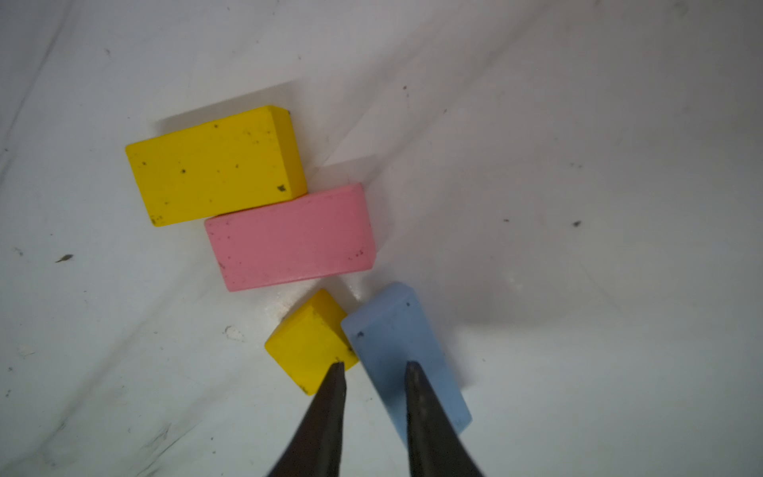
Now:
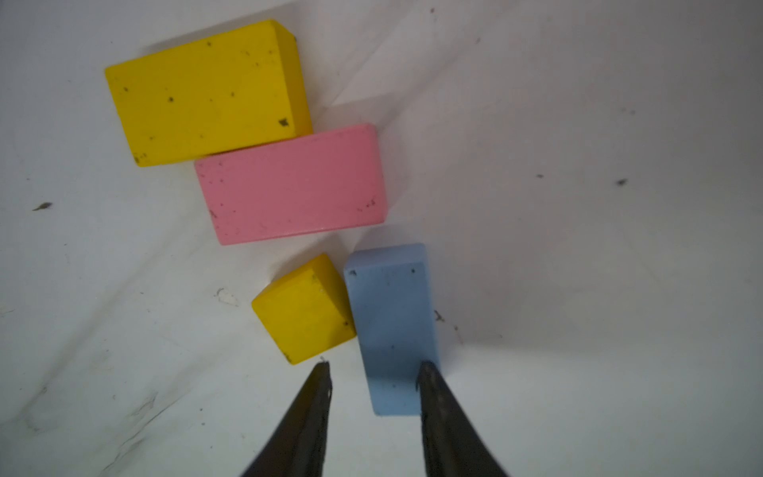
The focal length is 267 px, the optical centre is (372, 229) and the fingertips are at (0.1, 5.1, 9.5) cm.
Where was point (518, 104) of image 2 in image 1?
[483, 161]
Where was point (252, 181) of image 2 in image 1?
[255, 237]
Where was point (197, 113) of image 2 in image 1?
[206, 182]
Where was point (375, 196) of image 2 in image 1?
[363, 247]
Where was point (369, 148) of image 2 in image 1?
[357, 206]
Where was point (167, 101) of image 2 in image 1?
[180, 173]
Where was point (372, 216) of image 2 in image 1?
[362, 263]
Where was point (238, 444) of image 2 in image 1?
[247, 469]
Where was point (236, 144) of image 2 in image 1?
[240, 206]
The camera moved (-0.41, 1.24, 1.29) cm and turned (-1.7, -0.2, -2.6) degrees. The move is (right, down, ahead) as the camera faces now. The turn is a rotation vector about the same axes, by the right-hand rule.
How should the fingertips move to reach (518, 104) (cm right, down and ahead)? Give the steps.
Same point in image 1: (483, 161)
Lens distortion: small
With the camera's turn undone = (483, 161) rotated by (1.7, 0.2, 2.6) degrees = (488, 158)
Shift in y = 158 - 104 = 54 px
Pixels from centre = 158 - 229 = -71 px
Depth = (focal length * move down - pixels from centre * move ahead) / shift = (267 * 1.24 - (-71) * 1.29) / 54 = (331.08 - (-91.59)) / 54 = 422.67 / 54 = 7.8 cm
Right of the camera ≈ 4.3 cm
Down from the camera ≈ -3.4 cm
Offset = (right, down, depth) - fingertips = (4.3, -3.4, 7.8) - (0.1, 5.1, 9.5) = (4.2, -8.5, -1.7) cm
Would the fingertips close on that exact spot? no
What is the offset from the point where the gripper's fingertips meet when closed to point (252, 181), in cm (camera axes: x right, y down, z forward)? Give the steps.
Same point in image 1: (255, 237)
Lens distortion: small, but non-square pixels can throw off triangulation
Depth ≈ 8.9 cm
Right of the camera = (x - centre x) * depth / focal length = (252 - 372) * 8.9 / 267 = -4.0 cm
Down from the camera = (y - centre y) * depth / focal length = (181 - 229) * 8.9 / 267 = -1.6 cm
Offset = (right, down, depth) - fingertips = (-4.0, -1.6, 8.9) - (0.1, 5.1, 9.5) = (-4.1, -6.7, -0.6) cm
Would the fingertips close on that exact spot? no
